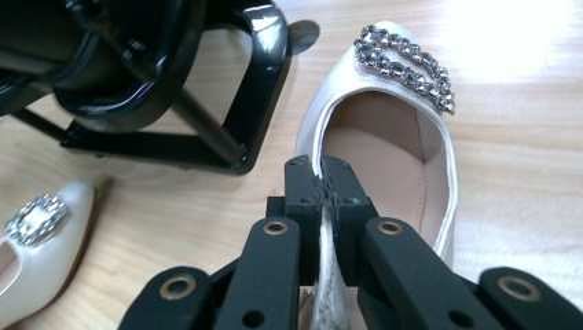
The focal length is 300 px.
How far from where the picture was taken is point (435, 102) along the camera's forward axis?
14.1cm

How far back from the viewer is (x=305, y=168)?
0.101 meters

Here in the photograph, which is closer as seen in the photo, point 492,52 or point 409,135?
point 409,135

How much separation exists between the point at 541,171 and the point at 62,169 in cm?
44.5

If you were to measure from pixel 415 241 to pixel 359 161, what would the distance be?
0.354ft

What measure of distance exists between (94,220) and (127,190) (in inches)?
1.67

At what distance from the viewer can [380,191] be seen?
16.7 cm

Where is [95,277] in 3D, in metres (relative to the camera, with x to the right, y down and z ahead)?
(-0.167, 0.096, 0.253)

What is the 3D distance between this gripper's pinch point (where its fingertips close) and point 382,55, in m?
0.068

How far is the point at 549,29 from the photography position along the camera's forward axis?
20.6 centimetres

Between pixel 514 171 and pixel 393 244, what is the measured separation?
0.502ft

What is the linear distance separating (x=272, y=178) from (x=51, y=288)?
20.6 cm

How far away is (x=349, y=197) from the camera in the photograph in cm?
8.1

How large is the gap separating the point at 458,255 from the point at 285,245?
14.0cm

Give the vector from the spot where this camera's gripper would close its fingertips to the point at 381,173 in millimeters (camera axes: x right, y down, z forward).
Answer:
(42, -1, 56)

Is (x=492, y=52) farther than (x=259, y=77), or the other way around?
(x=259, y=77)

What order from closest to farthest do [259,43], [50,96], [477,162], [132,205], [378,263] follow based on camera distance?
[378,263] < [477,162] < [132,205] < [259,43] < [50,96]

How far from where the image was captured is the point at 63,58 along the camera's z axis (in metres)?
0.145

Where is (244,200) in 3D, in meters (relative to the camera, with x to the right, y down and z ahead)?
(-0.036, 0.028, 0.233)

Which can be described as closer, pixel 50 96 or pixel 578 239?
pixel 578 239

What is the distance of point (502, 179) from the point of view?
0.569 ft

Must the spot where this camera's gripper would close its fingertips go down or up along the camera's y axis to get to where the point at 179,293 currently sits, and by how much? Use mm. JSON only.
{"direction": "down", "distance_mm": 17}

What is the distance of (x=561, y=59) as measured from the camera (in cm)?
19.3

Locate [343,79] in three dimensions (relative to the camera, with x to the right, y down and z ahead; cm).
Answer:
(2.3, -3.8, 13.1)

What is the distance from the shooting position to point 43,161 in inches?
14.54

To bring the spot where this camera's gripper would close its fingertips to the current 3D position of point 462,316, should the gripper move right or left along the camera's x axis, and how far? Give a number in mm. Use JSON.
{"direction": "right", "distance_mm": 18}

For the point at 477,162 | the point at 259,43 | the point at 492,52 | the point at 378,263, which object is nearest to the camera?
the point at 378,263
